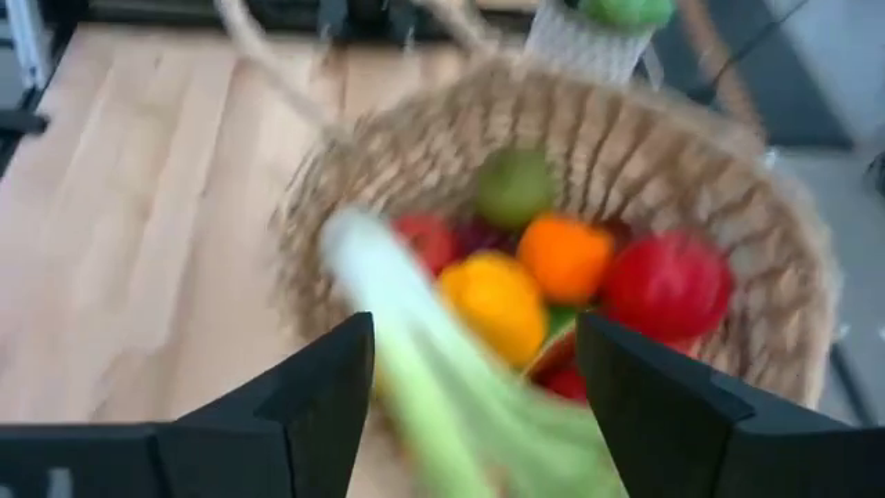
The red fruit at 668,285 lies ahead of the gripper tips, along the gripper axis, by 0.178 meters.
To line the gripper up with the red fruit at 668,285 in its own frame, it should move 0.142 meters right and 0.071 meters down.
